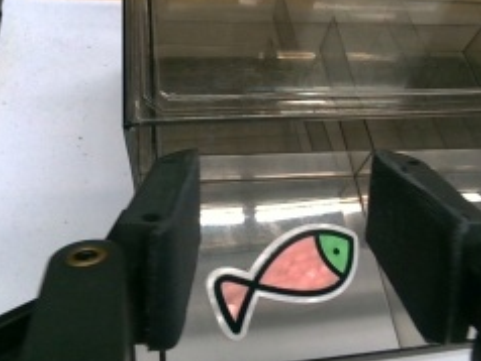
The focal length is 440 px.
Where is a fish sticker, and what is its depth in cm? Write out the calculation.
Pixel: (304, 267)
Edge pixels: (272, 245), (297, 300)
Apparent span = sqrt((297 - 272)^2 + (300 - 245)^2) = 60 px
Real span: about 1.8 cm
Depth = focal length * real span / apparent span = 440 * 1.8 / 60 = 13.2 cm
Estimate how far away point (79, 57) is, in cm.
27.2
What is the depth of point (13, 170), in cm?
22.3
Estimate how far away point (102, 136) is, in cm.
24.3
